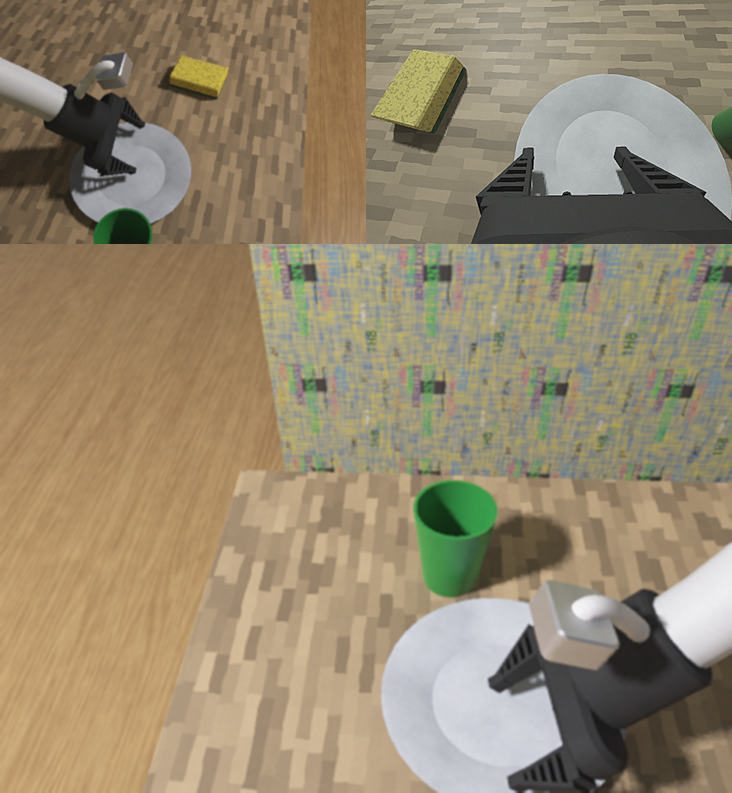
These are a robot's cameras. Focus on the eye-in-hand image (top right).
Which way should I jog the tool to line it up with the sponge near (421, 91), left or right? left
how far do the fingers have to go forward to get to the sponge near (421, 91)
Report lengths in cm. 6 cm
